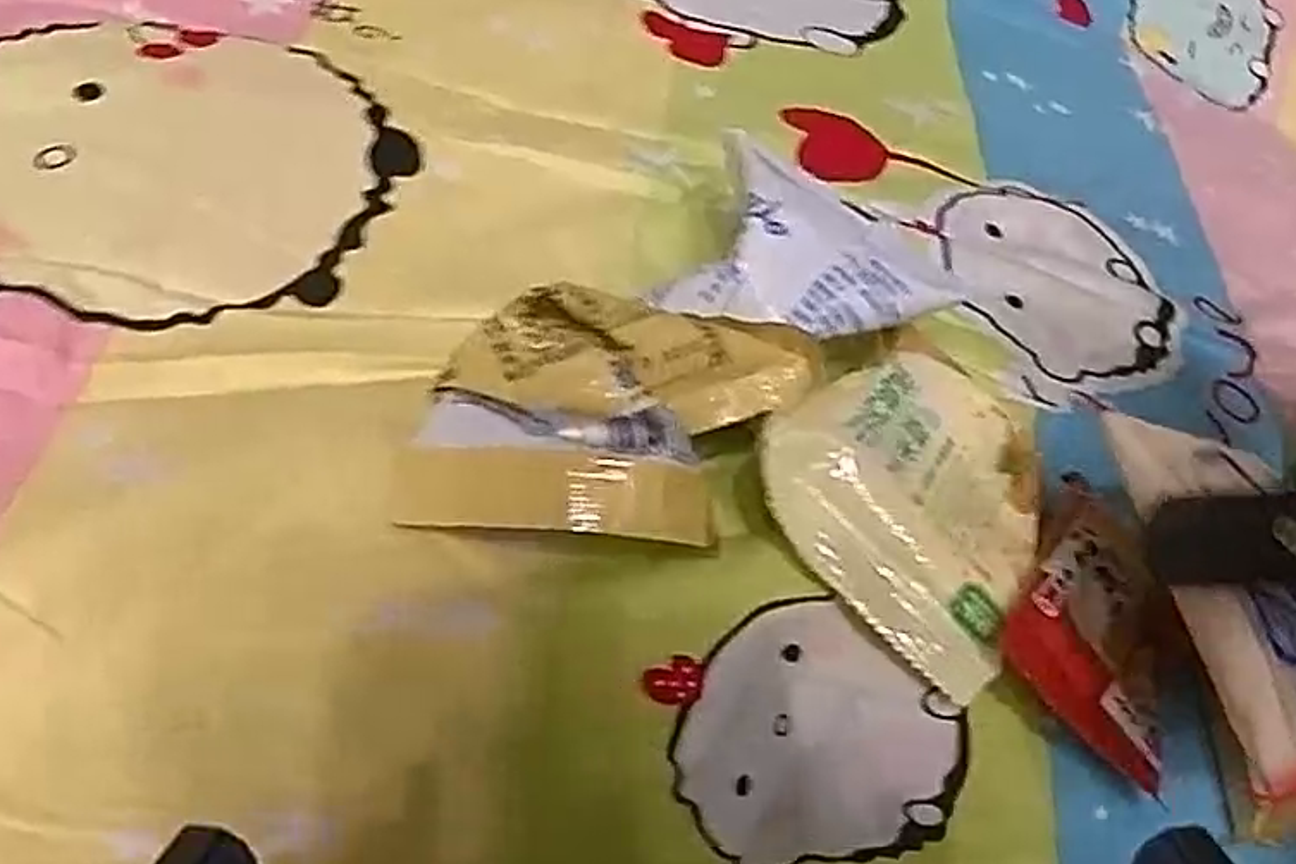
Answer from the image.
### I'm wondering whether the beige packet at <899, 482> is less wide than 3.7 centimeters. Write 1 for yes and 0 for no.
0

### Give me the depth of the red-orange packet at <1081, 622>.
23.3 centimeters

